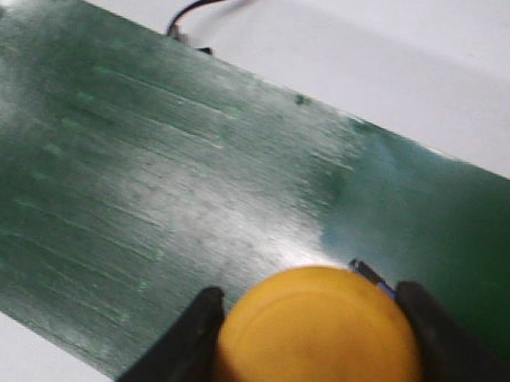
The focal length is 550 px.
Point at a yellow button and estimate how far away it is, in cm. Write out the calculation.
Position in the image: (318, 358)
Endpoints: (216, 363), (419, 363)
Size in pixels = 419 - 216 = 203 px
True size: about 3.4 cm
Depth = focal length * true size / size in pixels = 550 * 3.4 / 203 = 9.2 cm
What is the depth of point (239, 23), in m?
0.348
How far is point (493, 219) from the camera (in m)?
0.225
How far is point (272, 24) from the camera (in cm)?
34.4
